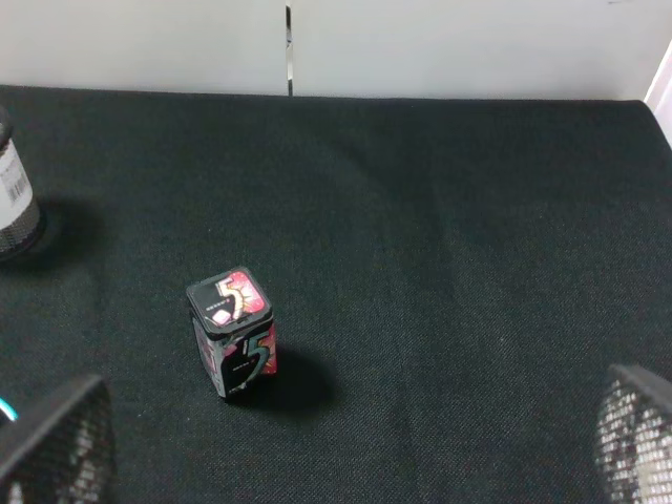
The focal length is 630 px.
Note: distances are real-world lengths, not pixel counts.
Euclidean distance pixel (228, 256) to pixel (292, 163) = 13 cm.
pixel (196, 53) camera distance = 65 cm.
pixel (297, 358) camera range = 44 cm.
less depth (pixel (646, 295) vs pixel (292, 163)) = Pixel (646, 295).
